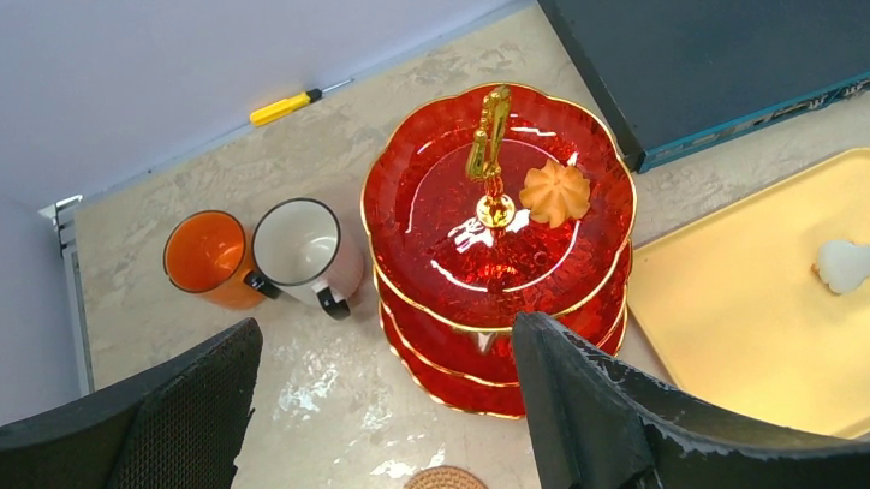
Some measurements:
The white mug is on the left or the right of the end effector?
Left

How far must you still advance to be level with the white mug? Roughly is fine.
Approx. 27 centimetres

